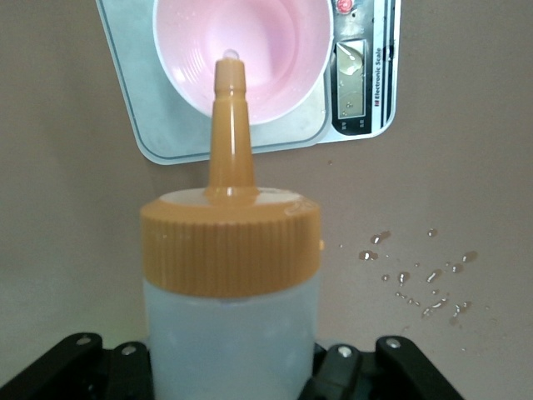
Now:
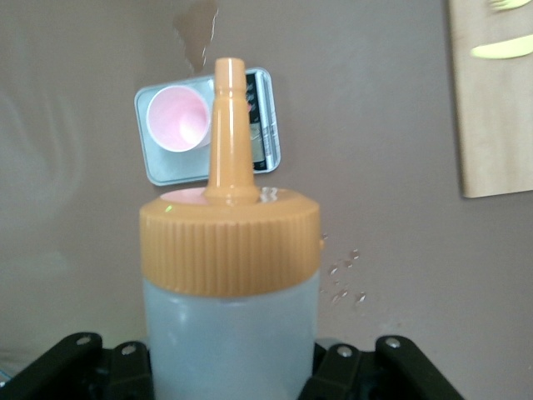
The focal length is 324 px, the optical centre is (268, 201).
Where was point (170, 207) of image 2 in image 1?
moved
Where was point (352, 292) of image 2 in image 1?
[453, 302]
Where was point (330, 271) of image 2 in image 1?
[428, 276]
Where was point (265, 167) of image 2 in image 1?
[367, 128]
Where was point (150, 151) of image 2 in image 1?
[139, 95]
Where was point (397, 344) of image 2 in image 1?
on the gripper
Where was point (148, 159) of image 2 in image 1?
[137, 113]
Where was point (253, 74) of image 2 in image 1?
out of view
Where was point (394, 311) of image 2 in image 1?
[503, 322]
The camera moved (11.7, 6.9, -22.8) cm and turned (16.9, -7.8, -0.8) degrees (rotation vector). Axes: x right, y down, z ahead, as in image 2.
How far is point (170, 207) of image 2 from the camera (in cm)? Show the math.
In image 1: it moved, so can't triangulate
Depth by eye: about 8.0 cm
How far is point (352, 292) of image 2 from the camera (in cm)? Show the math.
In image 1: (453, 302)
Lens distortion: small
With the camera's turn undone = (453, 302) rotated by (-16.9, 7.8, 0.8) degrees = (553, 444)
Shift in x = 553 - 352 = 201 px
Pixels from centre = 553 - 268 = 285 px
Depth = (focal length * move right - pixels from centre * move ahead) / shift = (324 * 11.7 - 285 * (-22.8)) / 201 = (3790.8 - (-6498)) / 201 = 10288.8 / 201 = 51.2 cm
